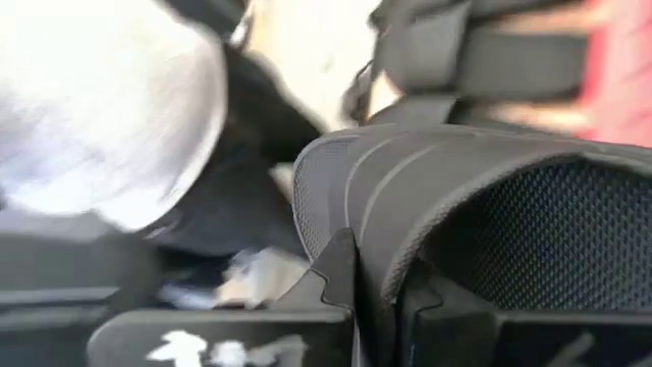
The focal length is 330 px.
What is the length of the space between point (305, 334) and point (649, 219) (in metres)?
0.112

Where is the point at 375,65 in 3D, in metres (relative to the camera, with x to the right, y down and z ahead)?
(0.064, -0.157, 0.433)

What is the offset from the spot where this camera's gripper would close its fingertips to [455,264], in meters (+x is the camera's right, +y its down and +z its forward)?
(0.038, 0.012, 0.014)

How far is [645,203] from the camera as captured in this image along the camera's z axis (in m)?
0.092

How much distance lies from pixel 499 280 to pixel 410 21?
36.0 centimetres

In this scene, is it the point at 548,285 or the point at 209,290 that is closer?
the point at 548,285

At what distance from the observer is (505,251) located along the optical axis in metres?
0.114

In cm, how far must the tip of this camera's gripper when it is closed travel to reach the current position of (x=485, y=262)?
4.9

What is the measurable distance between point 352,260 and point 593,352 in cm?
4.9

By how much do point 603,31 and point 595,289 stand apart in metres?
0.197

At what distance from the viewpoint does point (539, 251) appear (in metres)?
0.109

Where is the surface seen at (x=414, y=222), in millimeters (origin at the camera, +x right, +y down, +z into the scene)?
(19, 8, 72)

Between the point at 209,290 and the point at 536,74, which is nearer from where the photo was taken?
the point at 536,74

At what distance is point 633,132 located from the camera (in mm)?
189

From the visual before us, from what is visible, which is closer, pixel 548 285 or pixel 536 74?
pixel 548 285

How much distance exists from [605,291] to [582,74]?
221 mm

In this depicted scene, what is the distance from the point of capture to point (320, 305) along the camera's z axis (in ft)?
0.191

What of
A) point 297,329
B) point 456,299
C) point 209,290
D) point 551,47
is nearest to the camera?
point 297,329

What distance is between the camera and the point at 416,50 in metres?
0.381

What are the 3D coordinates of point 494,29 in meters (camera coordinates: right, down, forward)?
(0.170, -0.157, 0.328)

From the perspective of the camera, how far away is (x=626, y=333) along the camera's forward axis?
0.111 feet

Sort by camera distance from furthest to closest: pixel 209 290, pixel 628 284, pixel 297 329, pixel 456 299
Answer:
pixel 209 290, pixel 628 284, pixel 456 299, pixel 297 329

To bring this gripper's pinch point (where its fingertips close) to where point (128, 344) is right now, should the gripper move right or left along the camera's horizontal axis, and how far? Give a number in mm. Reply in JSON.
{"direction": "left", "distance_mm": 32}

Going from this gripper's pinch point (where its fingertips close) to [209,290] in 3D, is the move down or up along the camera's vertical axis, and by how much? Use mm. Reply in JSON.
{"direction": "down", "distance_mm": 277}

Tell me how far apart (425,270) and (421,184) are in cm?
2.1

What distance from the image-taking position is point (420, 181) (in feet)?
0.267

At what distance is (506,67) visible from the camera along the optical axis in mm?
310
